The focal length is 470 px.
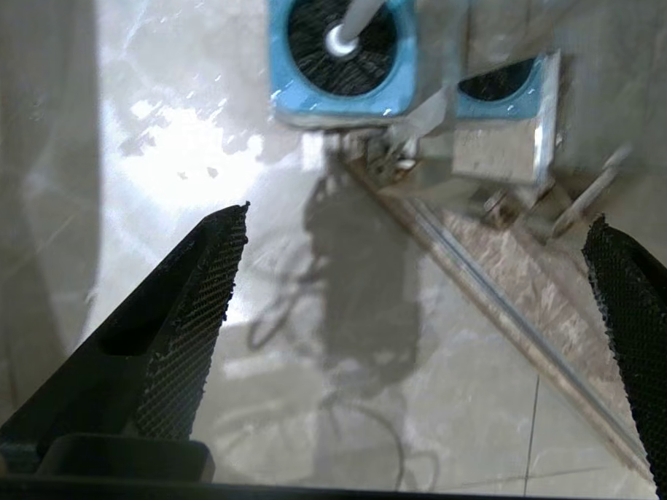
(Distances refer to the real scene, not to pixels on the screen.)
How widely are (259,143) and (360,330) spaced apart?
235 mm

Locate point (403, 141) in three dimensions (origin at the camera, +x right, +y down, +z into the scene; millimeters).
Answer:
(57, -89, 380)

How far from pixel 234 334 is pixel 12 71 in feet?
1.057

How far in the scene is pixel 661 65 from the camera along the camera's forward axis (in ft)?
1.638

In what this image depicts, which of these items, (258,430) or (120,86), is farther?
(258,430)

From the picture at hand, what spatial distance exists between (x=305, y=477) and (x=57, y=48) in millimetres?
525

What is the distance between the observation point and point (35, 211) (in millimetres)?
470

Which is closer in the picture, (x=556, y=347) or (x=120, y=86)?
(x=120, y=86)

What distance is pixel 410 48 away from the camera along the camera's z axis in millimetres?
314

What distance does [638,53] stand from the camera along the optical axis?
0.494 meters

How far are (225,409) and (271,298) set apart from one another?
141 mm

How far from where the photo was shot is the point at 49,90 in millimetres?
452

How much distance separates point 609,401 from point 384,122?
1.586 ft

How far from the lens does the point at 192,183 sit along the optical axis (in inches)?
18.95

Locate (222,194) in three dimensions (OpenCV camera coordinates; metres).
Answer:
(-0.111, -0.057, 0.485)

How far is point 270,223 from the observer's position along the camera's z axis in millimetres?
501

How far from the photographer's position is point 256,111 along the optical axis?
0.472 m

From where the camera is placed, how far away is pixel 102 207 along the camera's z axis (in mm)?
477

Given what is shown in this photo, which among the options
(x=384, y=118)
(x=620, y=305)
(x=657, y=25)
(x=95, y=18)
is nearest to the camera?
(x=620, y=305)

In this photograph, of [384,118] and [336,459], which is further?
[336,459]

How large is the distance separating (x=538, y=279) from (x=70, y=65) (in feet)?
1.695

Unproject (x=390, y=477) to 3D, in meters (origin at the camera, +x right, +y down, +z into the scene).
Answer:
(0.072, 0.289, 0.590)

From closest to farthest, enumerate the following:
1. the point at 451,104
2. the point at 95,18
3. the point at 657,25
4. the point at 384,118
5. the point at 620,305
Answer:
the point at 620,305 → the point at 451,104 → the point at 384,118 → the point at 95,18 → the point at 657,25
